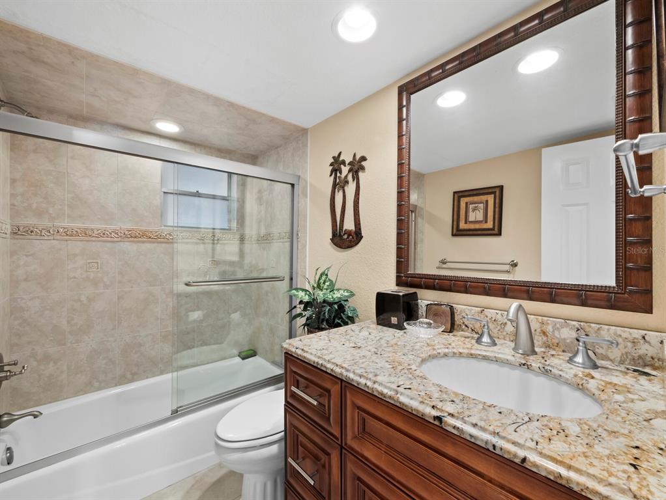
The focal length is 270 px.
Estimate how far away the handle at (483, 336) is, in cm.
82.9
